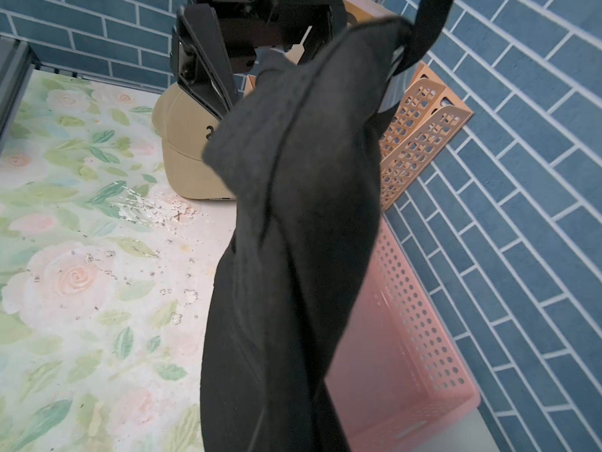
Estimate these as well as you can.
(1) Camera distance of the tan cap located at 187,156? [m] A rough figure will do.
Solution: 0.49m.
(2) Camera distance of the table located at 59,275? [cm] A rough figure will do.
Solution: 32cm.
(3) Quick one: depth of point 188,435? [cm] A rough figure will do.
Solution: 28cm.
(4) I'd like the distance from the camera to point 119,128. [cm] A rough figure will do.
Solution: 50cm.
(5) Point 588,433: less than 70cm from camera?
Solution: Yes.
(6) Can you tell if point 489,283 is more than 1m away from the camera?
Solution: No.
